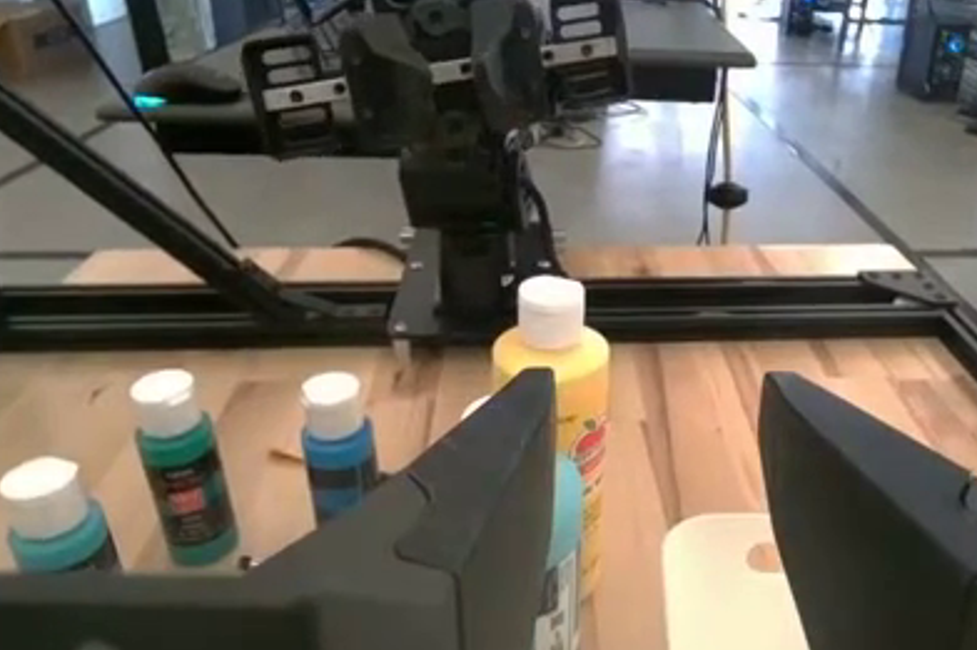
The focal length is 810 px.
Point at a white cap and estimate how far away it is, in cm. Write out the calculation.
Location: (38, 486)
Endpoints: (32, 462), (56, 535)
Apparent span = sqrt((56 - 32)^2 + (535 - 462)^2) = 77 px
Physical span ≈ 3.1 cm
Distance from the camera = focal length * physical span / apparent span = 810 * 3.1 / 77 = 32.6 cm
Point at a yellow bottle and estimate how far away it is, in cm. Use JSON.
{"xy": [547, 342], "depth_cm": 32.3}
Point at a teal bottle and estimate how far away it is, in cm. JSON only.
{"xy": [178, 442], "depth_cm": 37.5}
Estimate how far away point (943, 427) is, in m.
0.532
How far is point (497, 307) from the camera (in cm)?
60.4
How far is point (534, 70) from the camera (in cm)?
38.7
